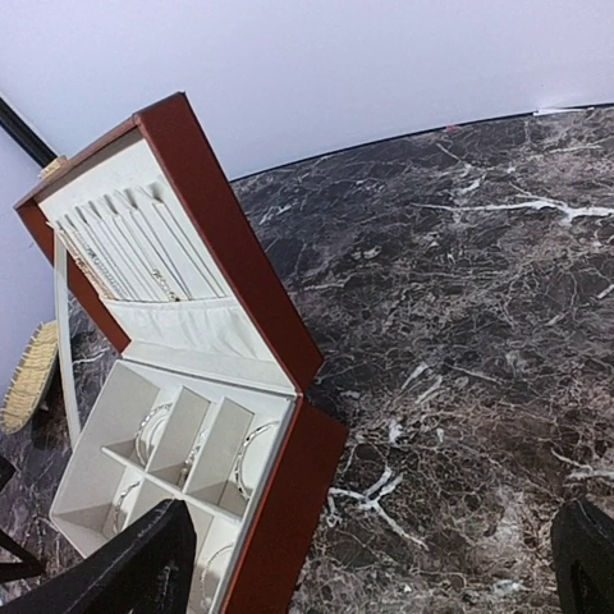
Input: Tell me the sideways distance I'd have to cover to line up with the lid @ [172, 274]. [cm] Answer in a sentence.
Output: It's 12.8 cm to the left.
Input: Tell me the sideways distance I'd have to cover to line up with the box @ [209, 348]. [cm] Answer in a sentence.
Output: It's 11.4 cm to the left.
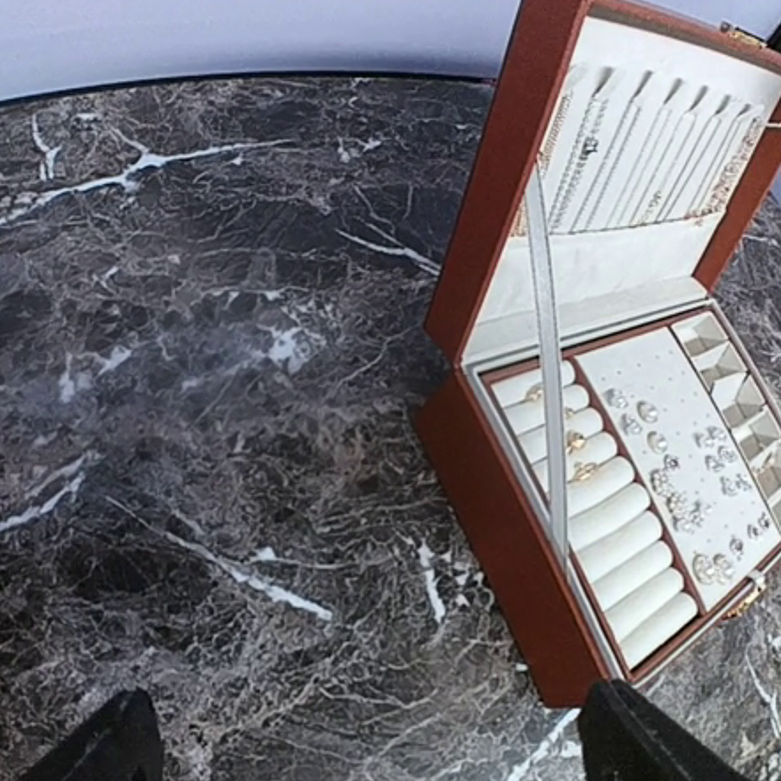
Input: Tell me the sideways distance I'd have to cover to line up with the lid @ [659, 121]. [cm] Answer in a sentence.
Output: It's 13.8 cm to the right.
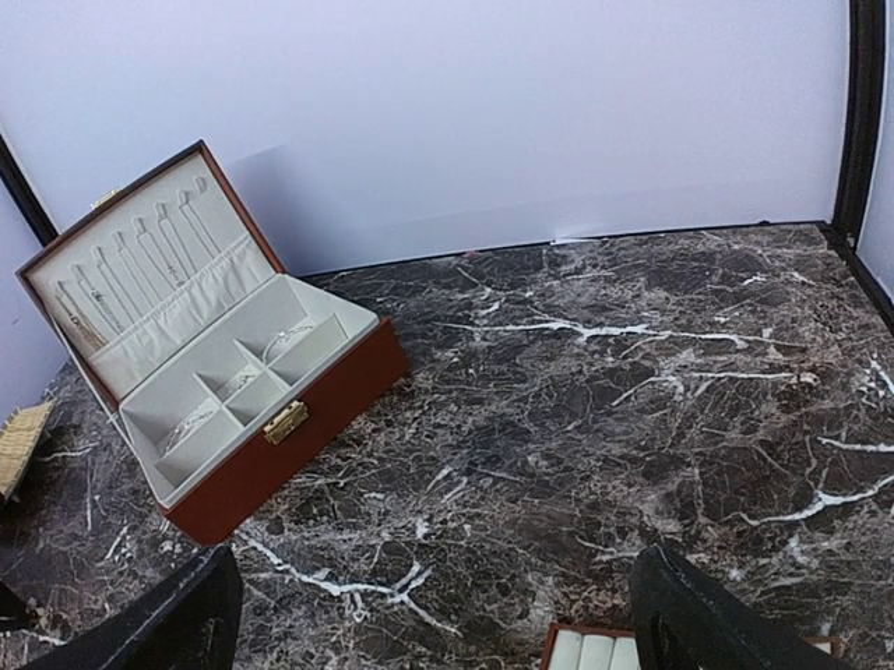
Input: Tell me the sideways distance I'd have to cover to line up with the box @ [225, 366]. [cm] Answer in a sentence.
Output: It's 21.8 cm to the left.
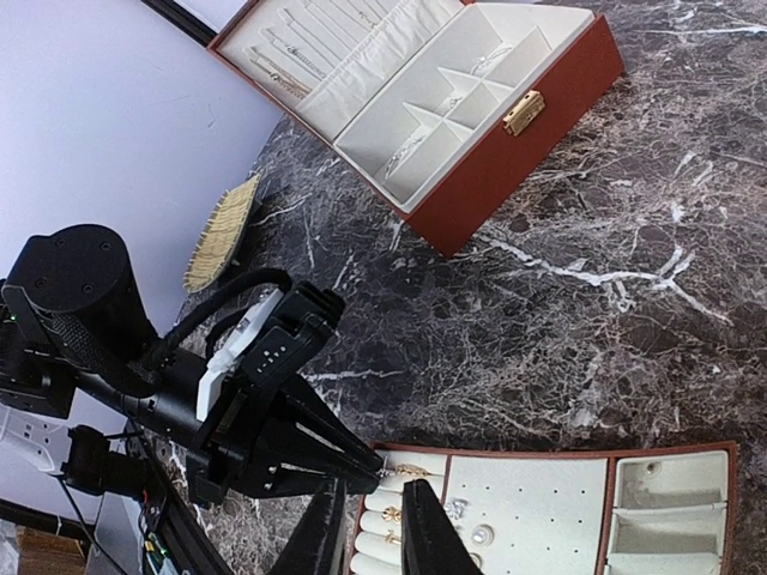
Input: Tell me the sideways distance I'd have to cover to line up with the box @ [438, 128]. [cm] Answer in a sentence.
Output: It's 5.6 cm to the right.
